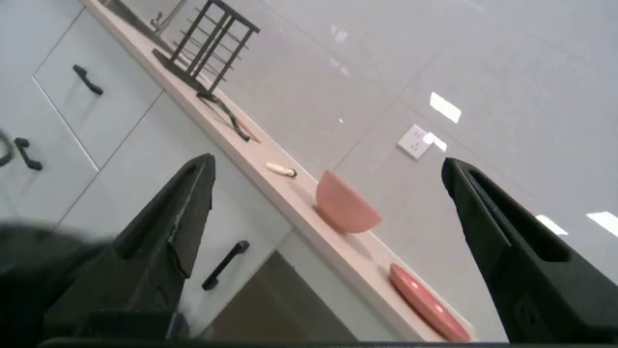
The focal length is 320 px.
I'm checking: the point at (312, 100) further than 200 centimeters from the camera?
nope
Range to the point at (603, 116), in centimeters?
85.5 centimeters
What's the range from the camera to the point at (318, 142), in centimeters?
112.0 centimeters
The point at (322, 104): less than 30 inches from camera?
nope
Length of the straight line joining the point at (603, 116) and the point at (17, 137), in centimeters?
149.1 centimeters
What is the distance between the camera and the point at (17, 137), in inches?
28.8 inches
